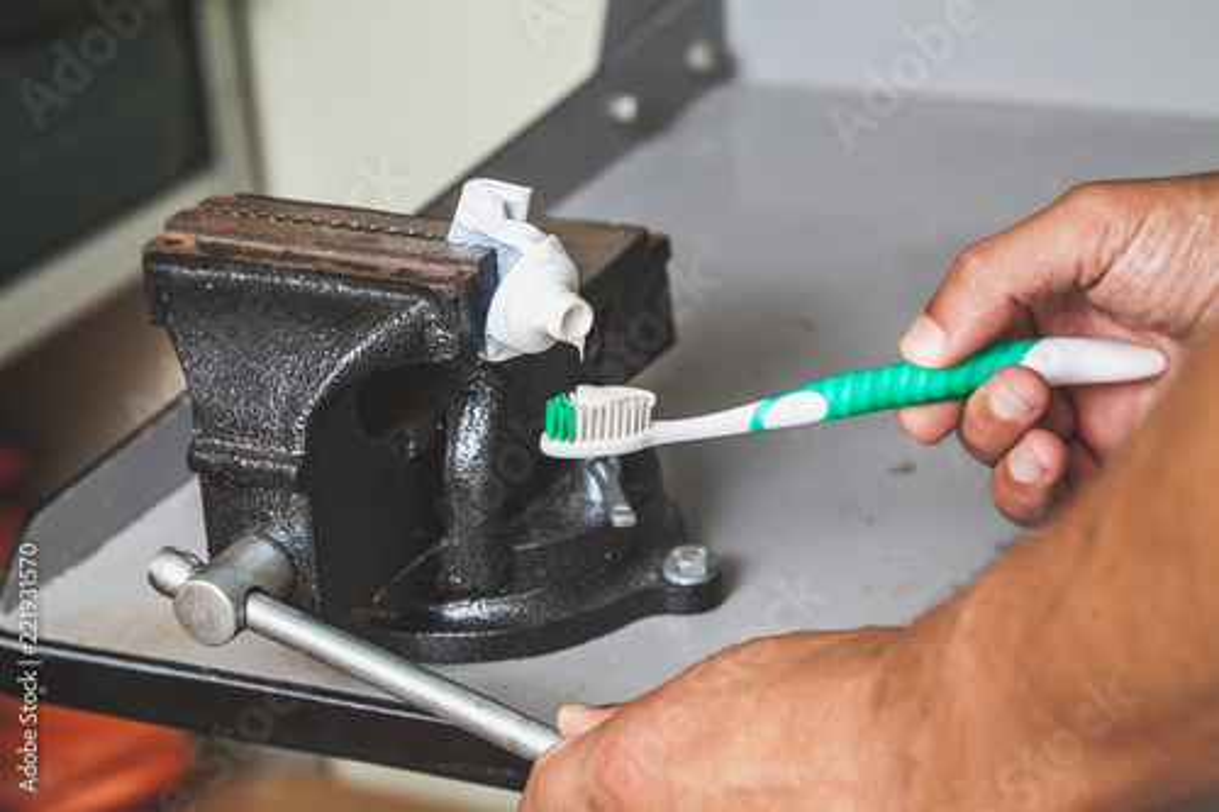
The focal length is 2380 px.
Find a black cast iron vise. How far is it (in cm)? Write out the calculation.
Pixel: (413, 425)
Opposite edges: (154, 240), (700, 610)
Span in the image = √((700 - 154)² + (610 - 240)²) = 660 px
Actual span ≈ 19.5 cm
Distance from the camera = focal length · actual span / span in the image = 2380 · 19.5 / 660 = 70.3 cm
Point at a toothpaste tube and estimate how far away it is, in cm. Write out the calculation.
Pixel: (520, 271)
Opposite edges: (479, 179), (552, 345)
Span in the image = √((552 - 479)² + (345 - 179)²) = 181 px
Actual span ≈ 5.2 cm
Distance from the camera = focal length · actual span / span in the image = 2380 · 5.2 / 181 = 68.4 cm
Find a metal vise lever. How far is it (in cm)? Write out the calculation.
Pixel: (349, 654)
Opposite edges: (154, 562), (554, 742)
Span in the image = √((554 - 154)² + (742 - 562)²) = 439 px
Actual span ≈ 12.4 cm
Distance from the camera = focal length · actual span / span in the image = 2380 · 12.4 / 439 = 67.2 cm
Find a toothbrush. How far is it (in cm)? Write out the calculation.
Pixel: (830, 398)
Opposite edges: (542, 437), (1161, 354)
Span in the image = √((1161 - 542)² + (437 - 354)²) = 625 px
Actual span ≈ 18.9 cm
Distance from the camera = focal length · actual span / span in the image = 2380 · 18.9 / 625 = 72.0 cm
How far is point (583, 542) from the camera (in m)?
0.725
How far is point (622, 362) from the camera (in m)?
0.785
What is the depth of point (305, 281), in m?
0.685
